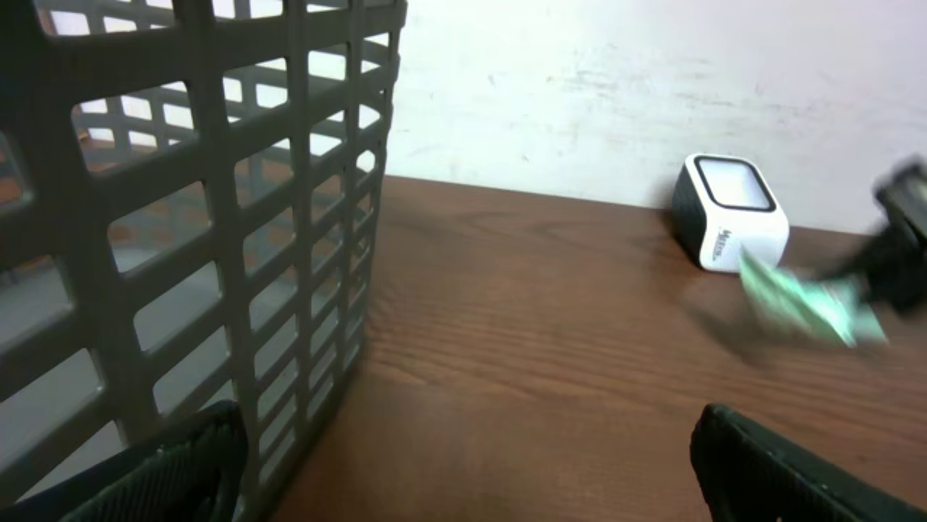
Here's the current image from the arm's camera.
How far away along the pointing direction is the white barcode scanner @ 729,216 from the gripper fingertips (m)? 0.358 m
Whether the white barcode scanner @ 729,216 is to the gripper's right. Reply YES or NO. YES
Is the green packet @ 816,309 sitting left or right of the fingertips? right
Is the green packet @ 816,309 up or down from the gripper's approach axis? down
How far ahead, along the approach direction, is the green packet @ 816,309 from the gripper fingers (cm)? 19.0 cm
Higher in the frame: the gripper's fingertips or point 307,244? point 307,244
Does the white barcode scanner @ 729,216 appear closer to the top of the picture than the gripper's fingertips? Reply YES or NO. YES
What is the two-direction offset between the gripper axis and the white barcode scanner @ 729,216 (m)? 0.257 m right / 0.088 m down
